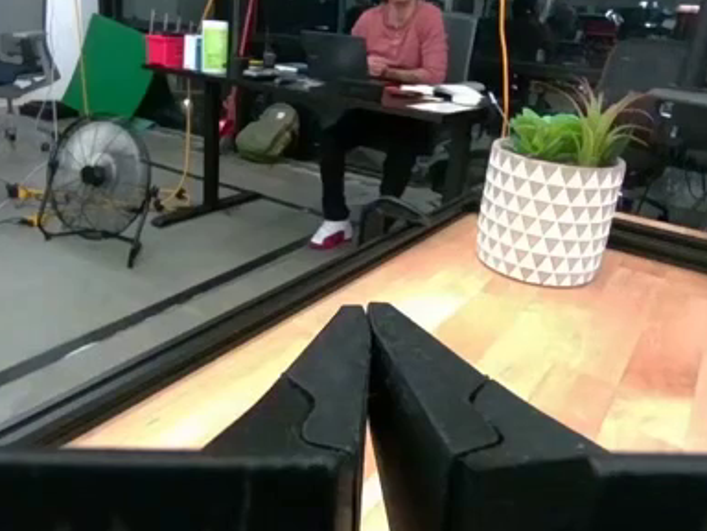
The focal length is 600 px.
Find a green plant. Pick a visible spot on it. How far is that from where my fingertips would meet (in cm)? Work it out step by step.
Where the fingertips would meet: at (367, 331), depth: about 11.0 cm
Green plant: at (584, 137), depth: about 58.1 cm
Ahead = object depth - fingertip depth = 58.1 - 11.0 = 47.1 cm
Right of the fingertips: about 25.6 cm
Down from the fingertips: about -10.6 cm
Distance = sqrt(ahead^2 + right^2 + down^2) = sqrt(47.1^2 + 25.6^2 + (-10.6)^2) = 54.6 cm
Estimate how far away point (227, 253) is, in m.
2.65
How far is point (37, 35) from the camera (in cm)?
342.3
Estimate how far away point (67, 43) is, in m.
3.87
